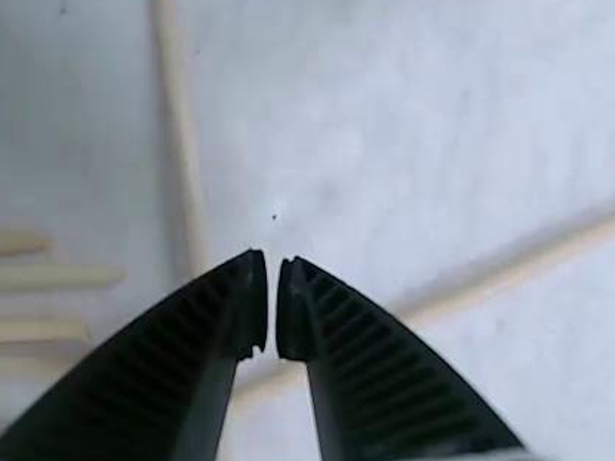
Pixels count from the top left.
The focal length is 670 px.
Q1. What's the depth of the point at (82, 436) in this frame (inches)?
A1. Maybe 3.4 inches.

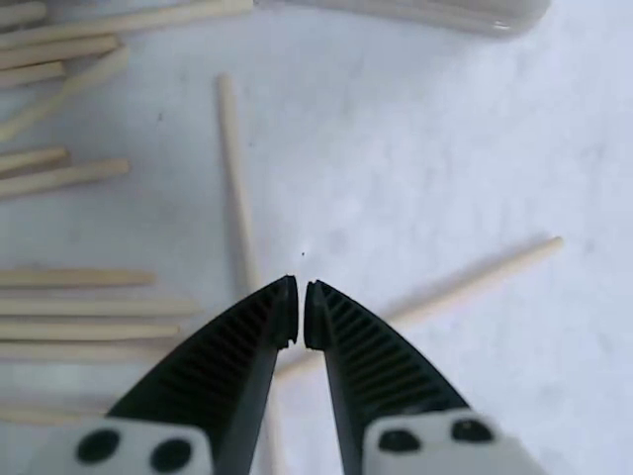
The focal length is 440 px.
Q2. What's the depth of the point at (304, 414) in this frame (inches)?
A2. Maybe 6.0 inches.

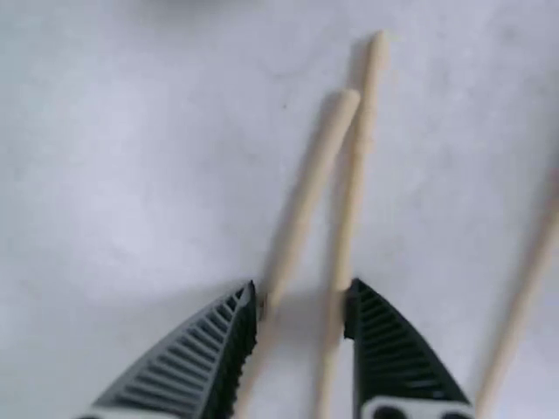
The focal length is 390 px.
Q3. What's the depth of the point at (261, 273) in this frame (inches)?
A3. Maybe 5.1 inches.

